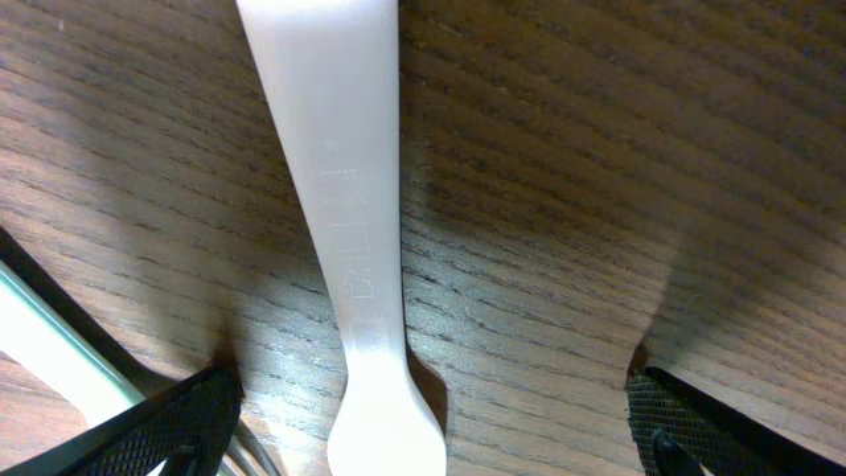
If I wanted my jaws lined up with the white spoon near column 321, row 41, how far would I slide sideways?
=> left: 1.4 centimeters
